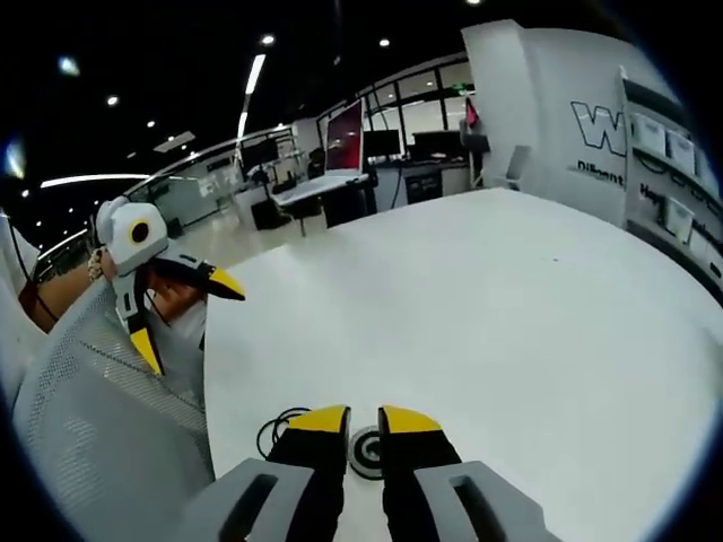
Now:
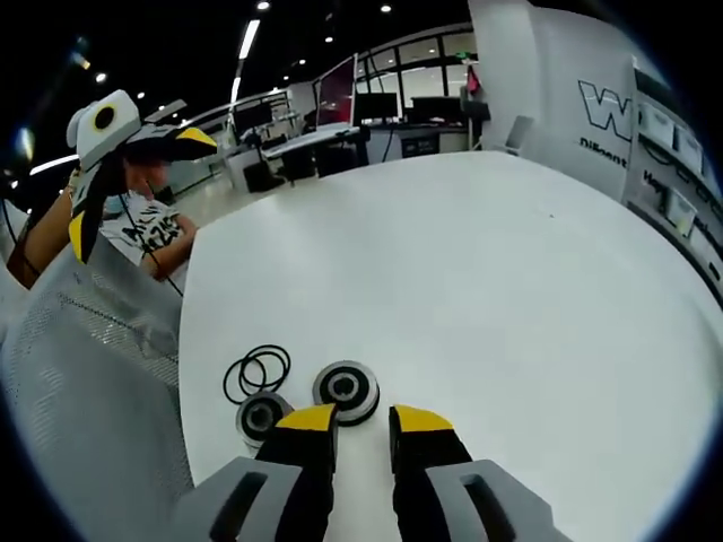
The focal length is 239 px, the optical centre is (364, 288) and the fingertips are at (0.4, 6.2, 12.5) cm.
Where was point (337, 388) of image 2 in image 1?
[368, 450]
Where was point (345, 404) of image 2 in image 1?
[371, 463]
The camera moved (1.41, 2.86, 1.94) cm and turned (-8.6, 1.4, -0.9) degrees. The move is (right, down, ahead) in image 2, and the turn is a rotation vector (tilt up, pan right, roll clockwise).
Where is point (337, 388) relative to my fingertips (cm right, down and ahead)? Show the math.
Same point in image 1: (368, 450)
Lens distortion: too large to triangulate
Estimated depth ≈ 13.9 cm
Right of the camera ≈ -1.7 cm
Down from the camera ≈ 6.3 cm
From the fingertips = (right, down, depth) - fingertips = (-1.7, 6.3, 13.9) - (0.4, 6.2, 12.5) = (-2.1, 0.1, 1.4) cm
Would closing now pinch that exact spot? maybe
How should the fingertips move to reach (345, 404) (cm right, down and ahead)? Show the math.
Same point in image 1: (371, 463)
Lens distortion: too large to triangulate
Estimated depth ≈ 13.1 cm
Right of the camera ≈ -1.1 cm
Down from the camera ≈ 7.0 cm
From the fingertips = (right, down, depth) - fingertips = (-1.1, 7.0, 13.1) - (0.4, 6.2, 12.5) = (-1.5, 0.8, 0.6) cm
Would closing now pinch that exact spot? maybe
